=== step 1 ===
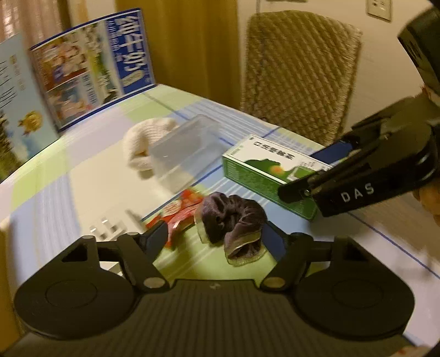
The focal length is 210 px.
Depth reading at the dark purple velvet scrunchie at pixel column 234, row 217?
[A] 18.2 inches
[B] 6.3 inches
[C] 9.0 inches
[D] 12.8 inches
[B] 6.3 inches
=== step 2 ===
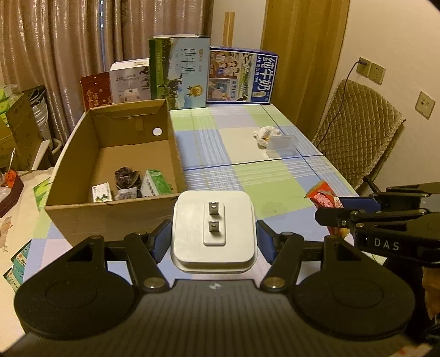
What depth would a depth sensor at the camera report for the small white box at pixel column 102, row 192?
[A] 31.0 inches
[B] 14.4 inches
[B] 14.4 inches
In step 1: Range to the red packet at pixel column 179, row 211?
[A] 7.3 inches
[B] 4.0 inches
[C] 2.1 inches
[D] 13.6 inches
[A] 7.3 inches
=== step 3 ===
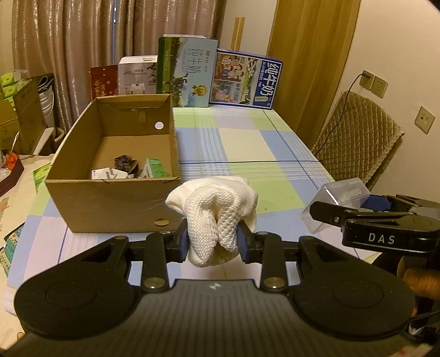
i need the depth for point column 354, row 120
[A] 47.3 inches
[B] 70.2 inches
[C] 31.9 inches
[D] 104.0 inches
[C] 31.9 inches
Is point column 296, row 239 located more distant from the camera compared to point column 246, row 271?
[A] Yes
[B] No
[A] Yes
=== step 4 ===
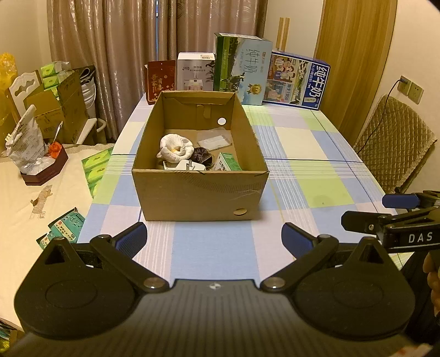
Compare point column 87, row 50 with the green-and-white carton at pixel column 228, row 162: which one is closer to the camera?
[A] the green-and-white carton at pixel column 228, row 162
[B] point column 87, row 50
[A] the green-and-white carton at pixel column 228, row 162
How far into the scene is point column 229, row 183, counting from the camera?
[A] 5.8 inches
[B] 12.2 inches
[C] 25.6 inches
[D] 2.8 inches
[B] 12.2 inches
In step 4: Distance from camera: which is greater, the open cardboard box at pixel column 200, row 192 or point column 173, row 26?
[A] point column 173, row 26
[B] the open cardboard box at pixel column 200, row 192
[A] point column 173, row 26
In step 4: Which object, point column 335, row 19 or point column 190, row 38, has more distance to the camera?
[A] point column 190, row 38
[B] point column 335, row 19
[A] point column 190, row 38
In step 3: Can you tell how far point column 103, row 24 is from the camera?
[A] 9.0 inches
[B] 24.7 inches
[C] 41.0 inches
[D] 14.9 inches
[C] 41.0 inches
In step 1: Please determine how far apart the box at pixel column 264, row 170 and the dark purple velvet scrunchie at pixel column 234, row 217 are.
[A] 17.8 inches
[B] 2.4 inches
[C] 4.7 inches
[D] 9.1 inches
[B] 2.4 inches
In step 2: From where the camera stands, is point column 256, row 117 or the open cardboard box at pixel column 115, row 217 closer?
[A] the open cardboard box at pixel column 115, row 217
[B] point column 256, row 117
[A] the open cardboard box at pixel column 115, row 217
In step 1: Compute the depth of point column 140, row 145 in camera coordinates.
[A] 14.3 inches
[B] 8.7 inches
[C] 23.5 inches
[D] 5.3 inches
[B] 8.7 inches
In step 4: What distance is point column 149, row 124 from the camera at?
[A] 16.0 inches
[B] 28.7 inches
[A] 16.0 inches
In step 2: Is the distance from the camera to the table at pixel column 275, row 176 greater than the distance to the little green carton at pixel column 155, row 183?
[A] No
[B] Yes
[B] Yes
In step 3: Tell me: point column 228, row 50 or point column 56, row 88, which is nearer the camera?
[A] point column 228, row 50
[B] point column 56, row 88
[A] point column 228, row 50
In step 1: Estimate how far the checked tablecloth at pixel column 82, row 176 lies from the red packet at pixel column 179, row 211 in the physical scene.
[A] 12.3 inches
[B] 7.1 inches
[B] 7.1 inches
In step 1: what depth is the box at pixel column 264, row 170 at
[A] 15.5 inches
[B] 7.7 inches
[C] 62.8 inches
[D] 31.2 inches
[B] 7.7 inches
